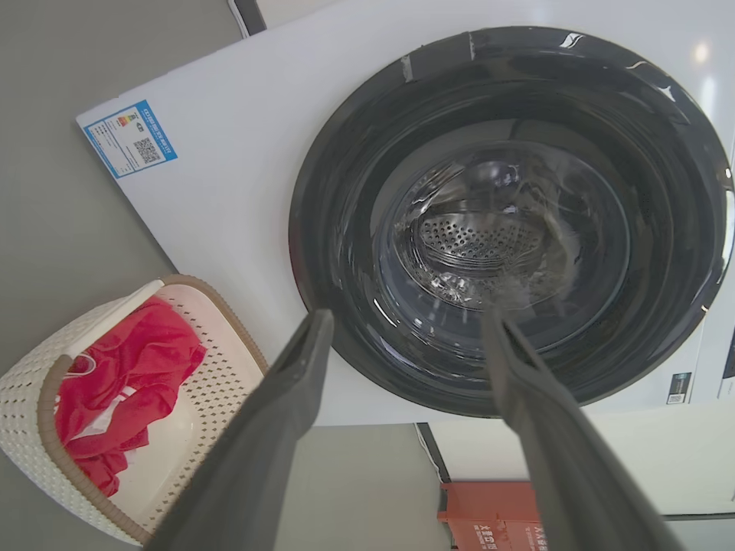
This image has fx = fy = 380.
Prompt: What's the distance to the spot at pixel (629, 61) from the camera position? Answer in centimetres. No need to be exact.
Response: approx. 29 cm

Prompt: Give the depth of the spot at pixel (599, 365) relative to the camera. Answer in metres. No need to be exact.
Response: approx. 0.45 m

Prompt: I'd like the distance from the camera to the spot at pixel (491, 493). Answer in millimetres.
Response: approx. 1266 mm

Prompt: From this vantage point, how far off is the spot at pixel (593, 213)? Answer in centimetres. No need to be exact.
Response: approx. 39 cm

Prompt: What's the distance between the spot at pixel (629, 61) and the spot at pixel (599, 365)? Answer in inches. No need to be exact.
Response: approx. 14 in

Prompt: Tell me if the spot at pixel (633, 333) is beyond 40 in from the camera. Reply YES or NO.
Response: NO

